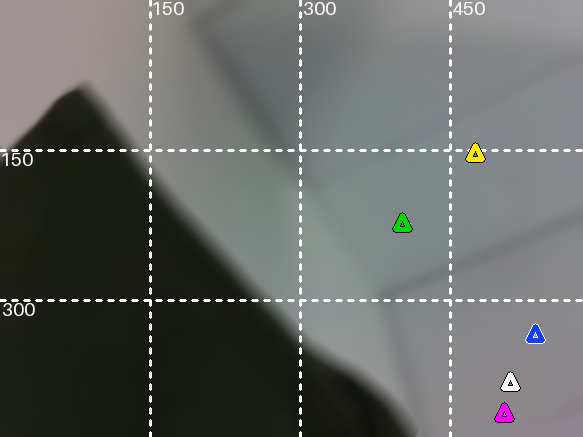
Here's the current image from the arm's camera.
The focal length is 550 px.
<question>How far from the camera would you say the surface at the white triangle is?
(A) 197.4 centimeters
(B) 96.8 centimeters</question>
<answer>B</answer>
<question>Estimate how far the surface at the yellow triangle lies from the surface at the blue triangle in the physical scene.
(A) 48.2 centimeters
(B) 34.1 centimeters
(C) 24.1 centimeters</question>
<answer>B</answer>
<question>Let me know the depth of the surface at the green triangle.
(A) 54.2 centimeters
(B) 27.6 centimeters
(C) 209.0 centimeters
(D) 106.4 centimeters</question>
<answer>D</answer>
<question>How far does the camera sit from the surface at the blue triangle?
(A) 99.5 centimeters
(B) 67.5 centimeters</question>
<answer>A</answer>
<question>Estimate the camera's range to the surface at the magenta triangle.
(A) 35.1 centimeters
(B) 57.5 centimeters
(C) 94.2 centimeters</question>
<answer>C</answer>
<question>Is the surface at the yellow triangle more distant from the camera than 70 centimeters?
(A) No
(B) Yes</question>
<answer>B</answer>
